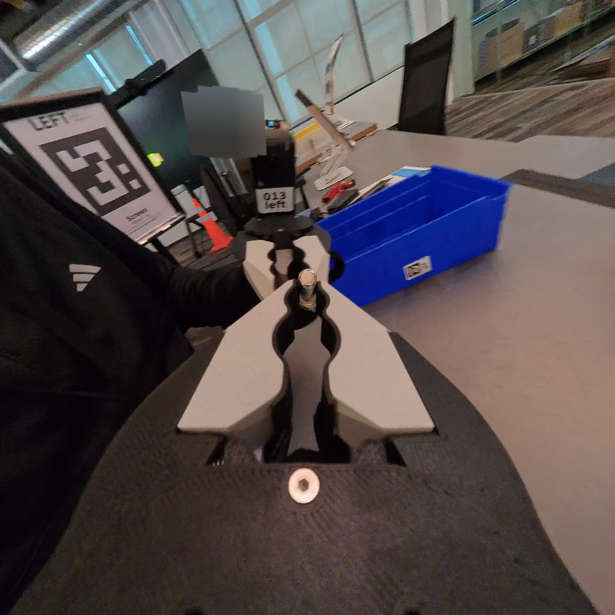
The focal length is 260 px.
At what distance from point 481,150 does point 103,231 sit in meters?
0.93

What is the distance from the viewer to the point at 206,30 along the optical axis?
362.5 cm

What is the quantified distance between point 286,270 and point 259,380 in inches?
7.90

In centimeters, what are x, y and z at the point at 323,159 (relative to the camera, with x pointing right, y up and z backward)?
(9.6, 91.5, -159.3)

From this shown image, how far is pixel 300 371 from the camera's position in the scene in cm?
40.4

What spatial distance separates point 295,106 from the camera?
426.7 cm

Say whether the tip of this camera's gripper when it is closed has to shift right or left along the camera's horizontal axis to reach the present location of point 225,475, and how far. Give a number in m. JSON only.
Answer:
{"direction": "left", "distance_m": 0.017}

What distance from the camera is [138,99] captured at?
9.522 ft

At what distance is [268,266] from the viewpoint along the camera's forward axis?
207 mm

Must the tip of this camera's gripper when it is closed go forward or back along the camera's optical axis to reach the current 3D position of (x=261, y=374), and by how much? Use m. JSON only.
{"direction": "back", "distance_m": 0.075}

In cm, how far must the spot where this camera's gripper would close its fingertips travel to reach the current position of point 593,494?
26.4

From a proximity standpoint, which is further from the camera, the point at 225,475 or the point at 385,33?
the point at 385,33

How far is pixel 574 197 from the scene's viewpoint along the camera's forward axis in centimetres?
42.8

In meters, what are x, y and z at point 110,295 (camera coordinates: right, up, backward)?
(-0.225, 0.013, -0.296)

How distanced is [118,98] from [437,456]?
417.0 centimetres

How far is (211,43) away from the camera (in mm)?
3706

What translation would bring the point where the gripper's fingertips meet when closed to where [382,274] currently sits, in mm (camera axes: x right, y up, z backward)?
(119, 37, -259)

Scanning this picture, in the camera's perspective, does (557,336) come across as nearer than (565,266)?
Yes

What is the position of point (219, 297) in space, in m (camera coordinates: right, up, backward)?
(-0.134, 0.016, -0.395)

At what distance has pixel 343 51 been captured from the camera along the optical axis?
394.4cm

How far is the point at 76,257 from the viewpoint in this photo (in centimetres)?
28.5

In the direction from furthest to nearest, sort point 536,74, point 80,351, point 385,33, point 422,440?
point 385,33
point 536,74
point 80,351
point 422,440

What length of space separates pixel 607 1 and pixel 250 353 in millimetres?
6330

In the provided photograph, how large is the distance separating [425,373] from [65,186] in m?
0.77

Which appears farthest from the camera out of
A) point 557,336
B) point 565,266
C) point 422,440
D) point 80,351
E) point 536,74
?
point 536,74

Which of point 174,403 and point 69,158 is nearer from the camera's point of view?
point 174,403

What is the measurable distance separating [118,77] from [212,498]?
5578 mm
